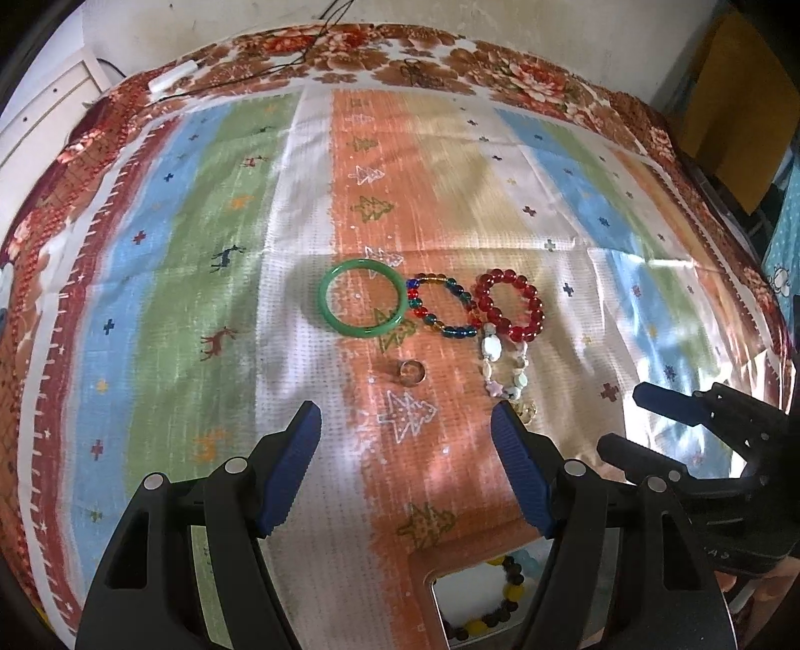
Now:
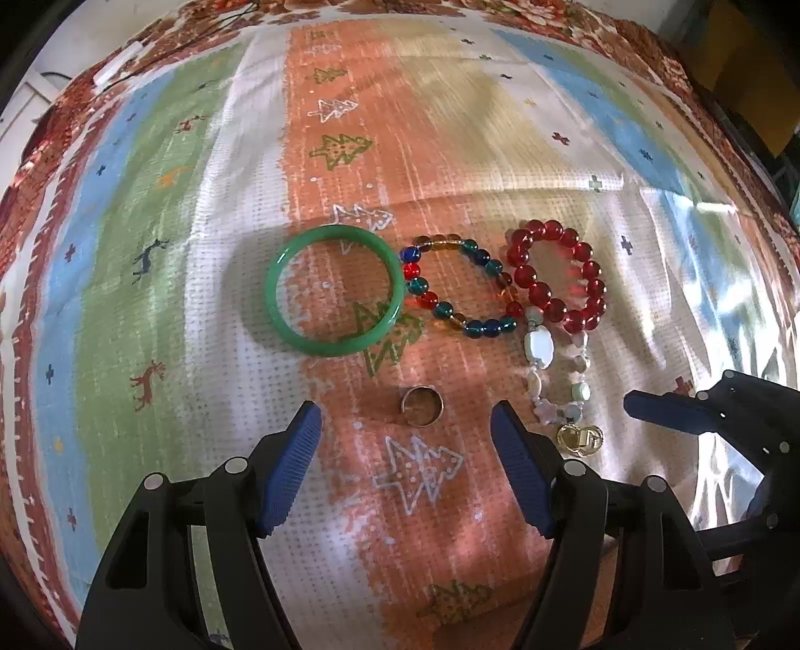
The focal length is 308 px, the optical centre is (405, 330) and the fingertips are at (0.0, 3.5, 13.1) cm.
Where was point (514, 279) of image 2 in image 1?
[478, 305]
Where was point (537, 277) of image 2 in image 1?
[493, 305]
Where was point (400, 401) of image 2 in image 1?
[399, 369]
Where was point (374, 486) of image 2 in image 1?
[377, 421]
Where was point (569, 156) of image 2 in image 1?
[532, 225]
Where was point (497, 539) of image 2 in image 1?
[458, 473]
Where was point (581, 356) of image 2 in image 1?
[521, 357]
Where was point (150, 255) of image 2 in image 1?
[229, 255]
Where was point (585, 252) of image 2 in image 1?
[531, 292]
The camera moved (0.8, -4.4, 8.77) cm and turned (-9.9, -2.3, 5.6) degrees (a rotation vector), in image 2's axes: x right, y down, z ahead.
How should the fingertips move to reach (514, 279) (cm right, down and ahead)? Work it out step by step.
Match in image 1: (478, 305)
Lens distortion: small
Without the rotation = (478, 305) rotated by (9.9, 2.3, -5.6) degrees = (488, 242)
Disparity in y = 242 - 279 = -37 px
Pixels from centre = 242 - 330 = -88 px
Depth = (focal length × move down - pixels from centre × move ahead) / disparity = (308 × (-4.4) - (-88) × 8.77) / (-37) = (-1355.2 - (-771.76)) / (-37) = -583.44 / (-37) = 15.8 cm
Right of the camera ≈ 5.9 cm
Down from the camera ≈ -2.8 cm
From the fingertips = (right, down, depth) - fingertips = (5.9, -2.8, 15.8) - (0.0, 3.5, 13.1) = (5.9, -6.3, 2.7) cm
Between the fingers? no
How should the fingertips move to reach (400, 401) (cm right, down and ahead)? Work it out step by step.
Match in image 1: (399, 369)
Lens distortion: small
Without the rotation = (399, 369) rotated by (9.9, 2.3, -5.6) degrees = (413, 315)
Disparity in y = 315 - 401 = -86 px
Pixels from centre = 315 - 330 = -15 px
Depth = (focal length × move down - pixels from centre × move ahead) / disparity = (308 × (-4.4) - (-15) × 8.77) / (-86) = (-1355.2 - (-131.55)) / (-86) = -1223.65 / (-86) = 14.2 cm
Right of the camera = (x - centre x) × depth / focal length = (400 - 405) × 14.2 / 308 = -0.2 cm
Down from the camera = (y - centre y) × depth / focal length = (401 - 330) × 14.2 / 308 = 3.3 cm
From the fingertips = (right, down, depth) - fingertips = (-0.2, 3.3, 14.2) - (0.0, 3.5, 13.1) = (-0.2, -0.2, 1.1) cm
Between the fingers? maybe
